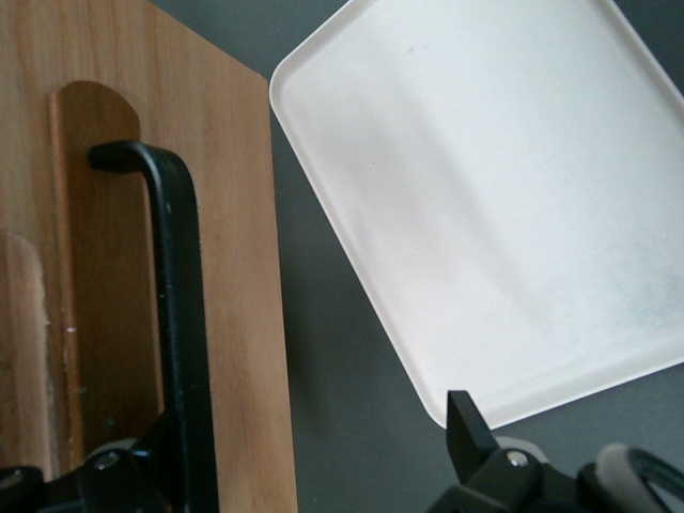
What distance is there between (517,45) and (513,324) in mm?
221

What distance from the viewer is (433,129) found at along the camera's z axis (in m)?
0.35

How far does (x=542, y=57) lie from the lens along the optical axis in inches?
12.40

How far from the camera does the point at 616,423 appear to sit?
0.30 m

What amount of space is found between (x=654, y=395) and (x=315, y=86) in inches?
14.97

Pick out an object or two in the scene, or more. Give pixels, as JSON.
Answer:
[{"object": "black wire handle", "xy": [176, 322]}]

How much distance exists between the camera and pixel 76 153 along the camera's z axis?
0.443 ft

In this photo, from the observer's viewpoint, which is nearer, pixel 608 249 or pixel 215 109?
pixel 215 109

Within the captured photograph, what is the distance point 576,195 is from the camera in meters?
0.31

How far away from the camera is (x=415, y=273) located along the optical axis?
1.190 feet

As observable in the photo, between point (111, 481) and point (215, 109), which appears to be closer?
point (111, 481)

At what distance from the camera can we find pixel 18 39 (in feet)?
0.42

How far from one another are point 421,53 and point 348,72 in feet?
0.23

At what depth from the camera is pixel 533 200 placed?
0.32 meters

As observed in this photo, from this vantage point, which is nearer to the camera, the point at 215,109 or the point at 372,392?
the point at 215,109

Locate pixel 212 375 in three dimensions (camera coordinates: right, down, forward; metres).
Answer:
(-0.057, 0.050, 0.173)

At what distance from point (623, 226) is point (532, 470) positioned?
0.886 feet

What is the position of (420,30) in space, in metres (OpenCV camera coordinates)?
(0.063, -0.195, 0.352)
